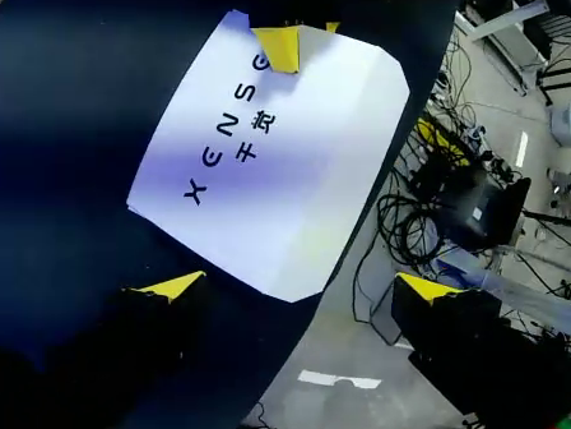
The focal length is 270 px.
Input: camera distance: the box seen at 273,161 less than the spot at 133,127?
Output: yes
Input: Camera distance of the spot at 324,174?
Output: Estimated at 167 millimeters.
Input: depth check: the spot at 460,9 vs the spot at 497,282, which is farther
Output: The spot at 460,9 is farther.
Input: Could you work out the distance between the spot at 497,282 and the box seen at 273,161?
Output: approx 1019 millimeters
Input: Tell me how far it is between the spot at 460,9 and the spot at 520,67.
Output: My estimate is 574 millimeters.
Input: From the spot at 366,304, how far is the spot at 324,174?
Output: Best guess: 1052 millimeters.
